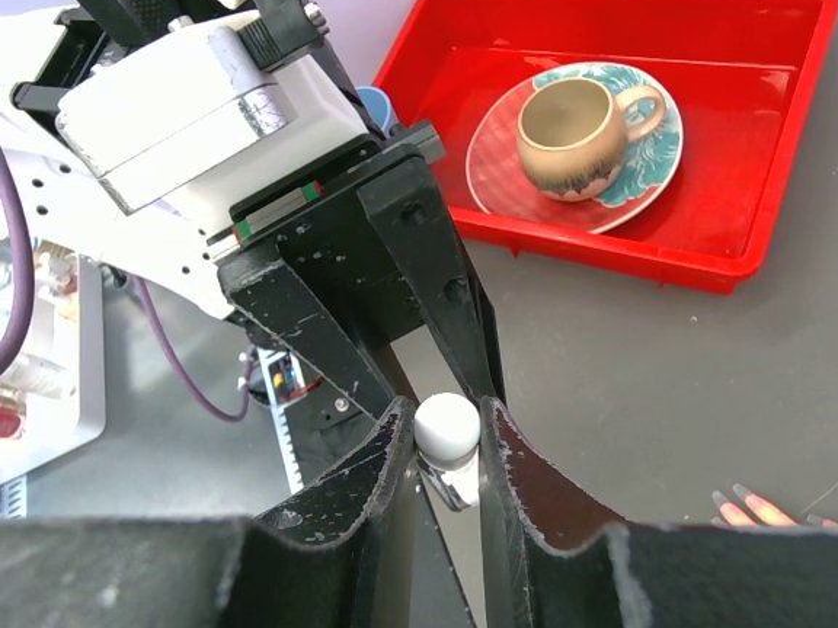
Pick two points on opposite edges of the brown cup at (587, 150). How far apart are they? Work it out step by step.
True size ≈ 10.5 cm
Edge pixels: (582, 200), (596, 80)
Apparent size = √((596 − 582)² + (200 − 80)²) = 121 px
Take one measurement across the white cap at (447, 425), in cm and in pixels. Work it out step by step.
True size ≈ 1.7 cm
Edge pixels: (447, 393), (447, 470)
Apparent size = 470 − 393 = 77 px
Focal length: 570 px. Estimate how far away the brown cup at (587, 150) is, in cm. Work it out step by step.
Depth = focal length × true size ÷ apparent size = 570 × 10.5 ÷ 121 = 49.5 cm
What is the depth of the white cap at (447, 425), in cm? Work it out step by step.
Depth = focal length × true size ÷ apparent size = 570 × 1.7 ÷ 77 = 12.6 cm
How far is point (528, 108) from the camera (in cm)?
51.9
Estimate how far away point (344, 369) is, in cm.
19.1
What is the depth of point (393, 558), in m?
0.08
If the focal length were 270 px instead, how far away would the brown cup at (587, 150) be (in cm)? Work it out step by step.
Depth = focal length × true size ÷ apparent size = 270 × 10.5 ÷ 121 = 23.4 cm
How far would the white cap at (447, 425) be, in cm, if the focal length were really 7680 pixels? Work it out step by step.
Depth = focal length × true size ÷ apparent size = 7680 × 1.7 ÷ 77 = 169.6 cm
